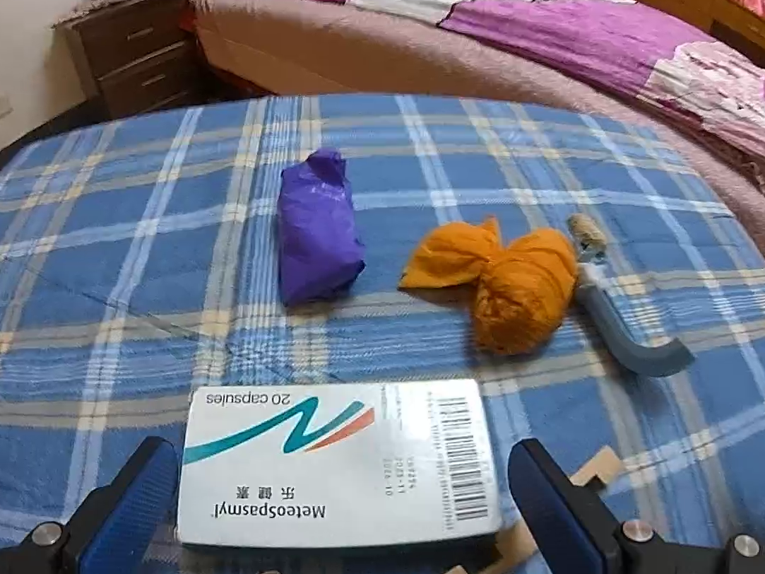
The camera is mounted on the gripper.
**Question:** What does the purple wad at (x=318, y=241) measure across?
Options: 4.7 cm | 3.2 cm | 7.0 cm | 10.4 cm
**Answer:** 3.2 cm

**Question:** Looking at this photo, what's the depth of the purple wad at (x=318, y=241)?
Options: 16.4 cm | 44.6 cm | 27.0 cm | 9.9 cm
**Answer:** 16.4 cm

